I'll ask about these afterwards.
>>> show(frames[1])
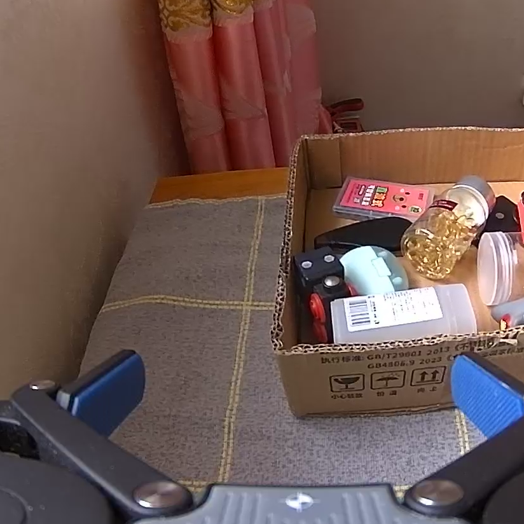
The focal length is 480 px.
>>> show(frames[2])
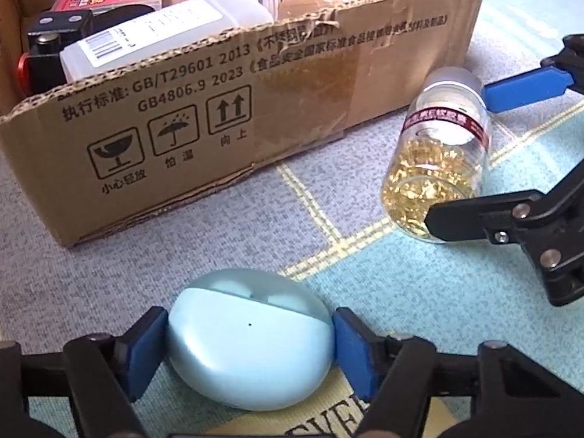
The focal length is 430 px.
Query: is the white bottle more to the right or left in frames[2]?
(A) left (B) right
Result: A
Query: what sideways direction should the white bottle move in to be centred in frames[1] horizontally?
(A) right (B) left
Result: B
